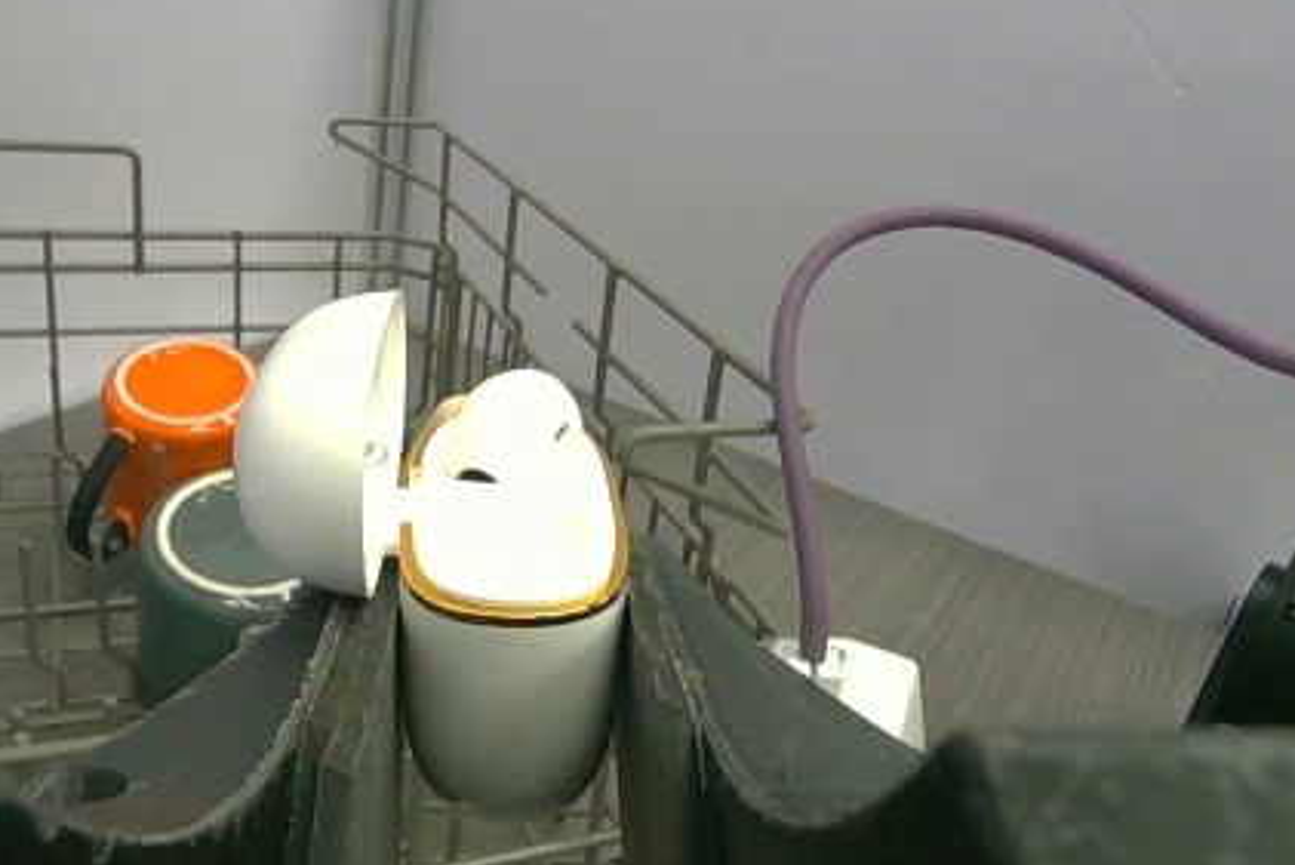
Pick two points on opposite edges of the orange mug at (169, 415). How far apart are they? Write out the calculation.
True size: about 10.5 cm
Edges: (135, 537), (191, 339)
Apparent size = sqrt((191 - 135)^2 + (537 - 339)^2) = 206 px
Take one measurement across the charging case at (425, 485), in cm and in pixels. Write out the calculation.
True size: about 5.2 cm
Edges: (305, 316), (608, 742)
Apparent size = sqrt((608 - 305)^2 + (742 - 316)^2) = 523 px
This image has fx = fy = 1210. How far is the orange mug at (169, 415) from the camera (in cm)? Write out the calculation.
Distance from the camera = focal length * true size / apparent size = 1210 * 10.5 / 206 = 61.7 cm
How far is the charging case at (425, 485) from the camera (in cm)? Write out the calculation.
Distance from the camera = focal length * true size / apparent size = 1210 * 5.2 / 523 = 12.0 cm
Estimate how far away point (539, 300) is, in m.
1.01
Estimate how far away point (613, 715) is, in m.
0.13
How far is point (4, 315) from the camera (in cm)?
81.1
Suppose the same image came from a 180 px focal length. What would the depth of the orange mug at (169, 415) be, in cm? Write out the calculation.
Distance from the camera = focal length * true size / apparent size = 180 * 10.5 / 206 = 9.2 cm
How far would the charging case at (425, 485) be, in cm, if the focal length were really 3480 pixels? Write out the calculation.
Distance from the camera = focal length * true size / apparent size = 3480 * 5.2 / 523 = 34.6 cm
